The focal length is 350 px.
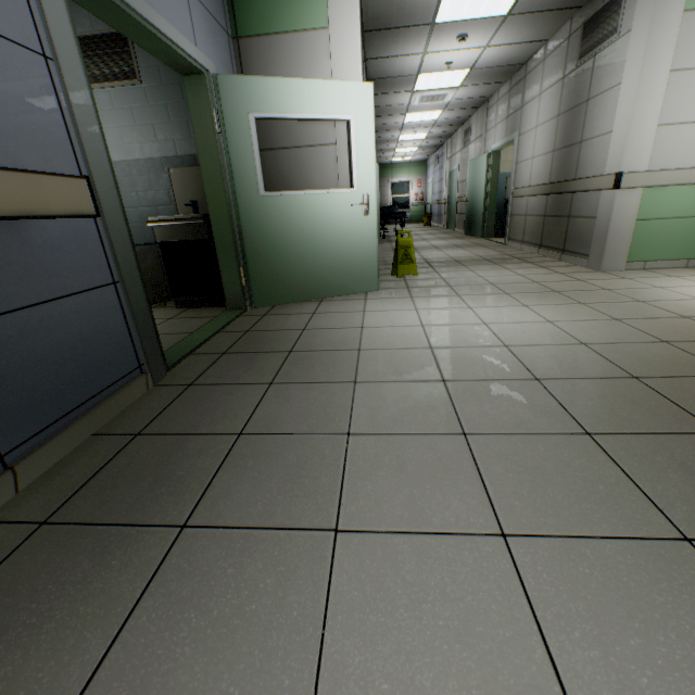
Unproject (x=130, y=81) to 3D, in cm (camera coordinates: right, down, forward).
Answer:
(-228, -279, 365)

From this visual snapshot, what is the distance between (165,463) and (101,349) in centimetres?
76

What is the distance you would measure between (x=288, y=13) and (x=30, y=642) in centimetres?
472

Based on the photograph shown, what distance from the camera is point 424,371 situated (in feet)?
6.81

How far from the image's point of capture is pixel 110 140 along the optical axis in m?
3.89

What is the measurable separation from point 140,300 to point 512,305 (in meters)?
3.03

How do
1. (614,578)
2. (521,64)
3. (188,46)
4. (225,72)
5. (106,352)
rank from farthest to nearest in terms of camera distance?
(521,64) → (225,72) → (188,46) → (106,352) → (614,578)

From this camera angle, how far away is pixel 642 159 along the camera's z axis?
13.1ft

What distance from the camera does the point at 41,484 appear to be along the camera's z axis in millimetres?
1355

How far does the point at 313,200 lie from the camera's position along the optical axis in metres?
3.50

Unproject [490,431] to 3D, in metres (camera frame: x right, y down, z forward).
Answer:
(0.62, 0.36, 1.50)

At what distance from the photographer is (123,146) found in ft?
12.8

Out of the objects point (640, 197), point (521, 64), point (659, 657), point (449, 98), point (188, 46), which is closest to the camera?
point (659, 657)

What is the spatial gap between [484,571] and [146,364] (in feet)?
6.57

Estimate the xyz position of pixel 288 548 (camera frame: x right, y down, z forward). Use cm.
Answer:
(-18, 60, 103)

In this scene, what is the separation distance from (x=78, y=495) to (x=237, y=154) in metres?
2.95

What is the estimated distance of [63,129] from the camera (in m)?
1.58

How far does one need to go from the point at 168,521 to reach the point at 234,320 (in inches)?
95.0

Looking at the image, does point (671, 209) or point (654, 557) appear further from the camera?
point (671, 209)

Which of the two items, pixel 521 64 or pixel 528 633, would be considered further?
pixel 521 64

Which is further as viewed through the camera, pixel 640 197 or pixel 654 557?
pixel 640 197

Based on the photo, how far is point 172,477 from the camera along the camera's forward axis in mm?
1352

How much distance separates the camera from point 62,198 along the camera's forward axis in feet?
4.92
